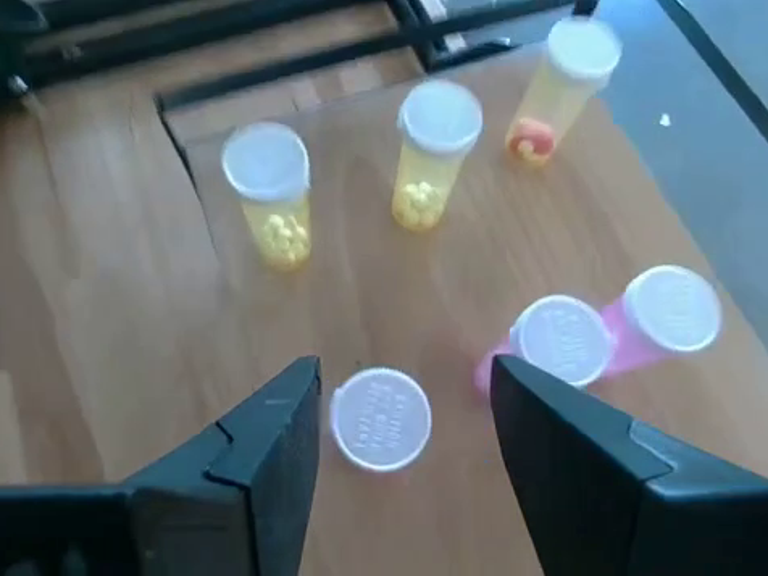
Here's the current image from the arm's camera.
**To hold on to the pink bottle at pixel 557,336 with a single half-width crop, which side should I cut away, left or right?**
left

**If the pink bottle at pixel 557,336 were pushed sideways toward the image's middle, would it go right or left?**
left

**Which edge of the photo, right or left, is the yellow bottle at pixel 583,44 nearer to?**
right

